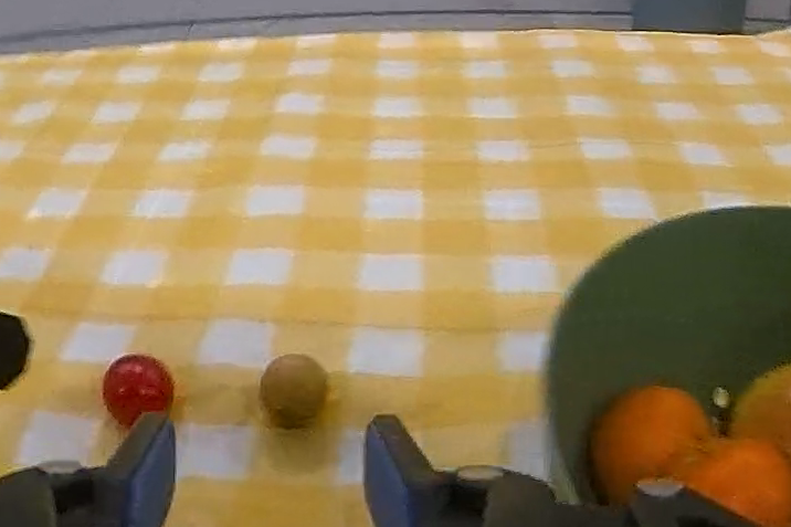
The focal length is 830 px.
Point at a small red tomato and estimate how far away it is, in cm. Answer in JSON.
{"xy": [138, 386], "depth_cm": 31.4}
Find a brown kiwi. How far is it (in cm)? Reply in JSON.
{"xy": [293, 389], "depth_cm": 30.4}
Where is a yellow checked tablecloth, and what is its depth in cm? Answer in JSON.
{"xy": [396, 179], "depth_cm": 45.5}
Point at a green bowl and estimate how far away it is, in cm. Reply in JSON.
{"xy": [672, 290], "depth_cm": 26.8}
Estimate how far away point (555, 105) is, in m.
0.51
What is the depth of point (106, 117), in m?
0.55
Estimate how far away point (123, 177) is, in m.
0.48
